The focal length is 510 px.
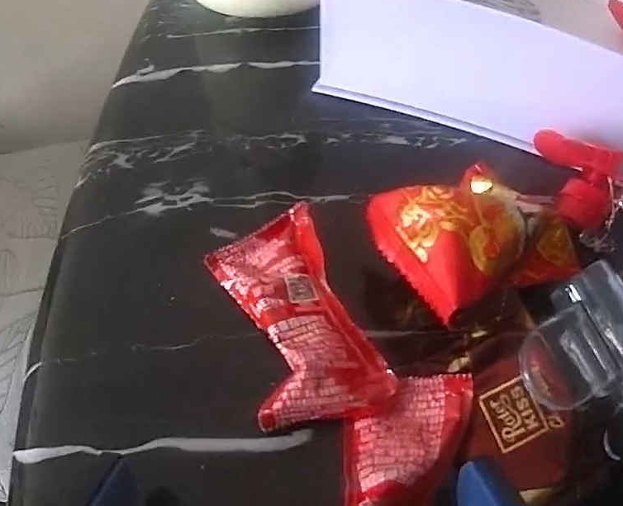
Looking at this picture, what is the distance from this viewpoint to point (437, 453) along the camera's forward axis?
113 mm

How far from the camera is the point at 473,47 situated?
17.7 centimetres

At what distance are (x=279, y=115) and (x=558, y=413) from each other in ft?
0.53

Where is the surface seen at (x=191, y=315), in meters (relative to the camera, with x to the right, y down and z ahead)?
(-0.038, 0.019, 0.155)

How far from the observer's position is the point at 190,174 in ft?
0.63

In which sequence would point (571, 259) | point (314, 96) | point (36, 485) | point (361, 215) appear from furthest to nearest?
1. point (314, 96)
2. point (361, 215)
3. point (571, 259)
4. point (36, 485)

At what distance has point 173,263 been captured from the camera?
168mm

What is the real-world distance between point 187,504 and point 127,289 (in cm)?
7.5

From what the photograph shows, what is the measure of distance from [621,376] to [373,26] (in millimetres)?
154

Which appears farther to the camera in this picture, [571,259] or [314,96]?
[314,96]

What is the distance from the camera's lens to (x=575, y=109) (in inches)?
6.97

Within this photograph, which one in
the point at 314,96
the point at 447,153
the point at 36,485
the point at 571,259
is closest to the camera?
the point at 36,485

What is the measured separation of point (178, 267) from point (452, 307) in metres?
0.09

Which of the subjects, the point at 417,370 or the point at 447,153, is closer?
the point at 417,370

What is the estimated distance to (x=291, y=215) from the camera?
16.6 cm

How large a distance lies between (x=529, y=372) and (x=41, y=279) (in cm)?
52.3

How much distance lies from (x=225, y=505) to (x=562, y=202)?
14.9cm

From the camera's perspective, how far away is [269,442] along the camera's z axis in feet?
0.43

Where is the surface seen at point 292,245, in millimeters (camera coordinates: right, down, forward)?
(-6, -2, 159)

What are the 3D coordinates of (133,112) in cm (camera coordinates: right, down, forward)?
(-8.2, -6.7, 22.2)

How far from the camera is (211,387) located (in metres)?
0.14

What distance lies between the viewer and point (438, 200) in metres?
0.14
